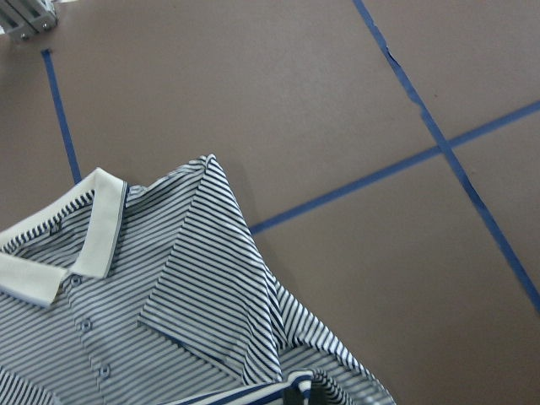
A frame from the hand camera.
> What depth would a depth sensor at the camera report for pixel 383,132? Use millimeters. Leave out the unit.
431
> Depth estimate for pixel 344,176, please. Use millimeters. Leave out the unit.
423
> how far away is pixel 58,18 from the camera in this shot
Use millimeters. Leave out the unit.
539
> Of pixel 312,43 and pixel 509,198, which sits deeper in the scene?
pixel 312,43
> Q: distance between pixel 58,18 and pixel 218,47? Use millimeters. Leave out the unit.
240
